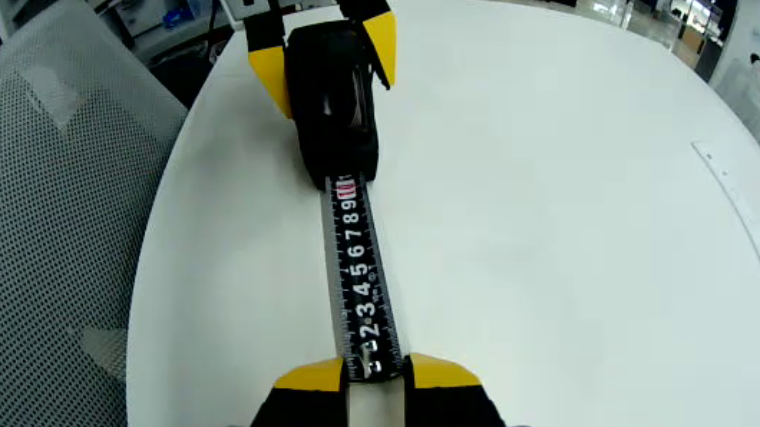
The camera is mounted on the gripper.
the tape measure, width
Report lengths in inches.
Roughly 0.9 inches

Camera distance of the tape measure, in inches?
Roughly 4.4 inches

